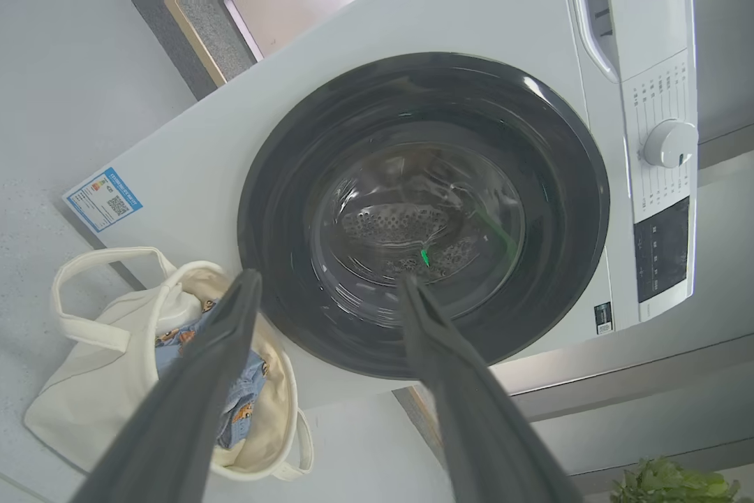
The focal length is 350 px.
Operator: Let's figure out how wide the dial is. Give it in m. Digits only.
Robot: 0.062
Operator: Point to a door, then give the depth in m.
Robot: (x=563, y=210), 0.444 meters
